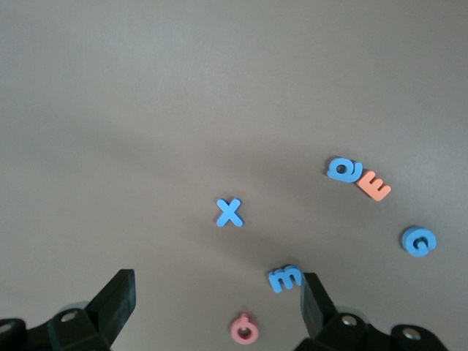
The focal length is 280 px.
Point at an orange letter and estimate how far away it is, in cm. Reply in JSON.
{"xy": [373, 186], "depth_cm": 29.9}
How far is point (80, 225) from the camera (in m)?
0.337
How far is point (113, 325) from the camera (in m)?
0.125
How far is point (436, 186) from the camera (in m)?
0.302
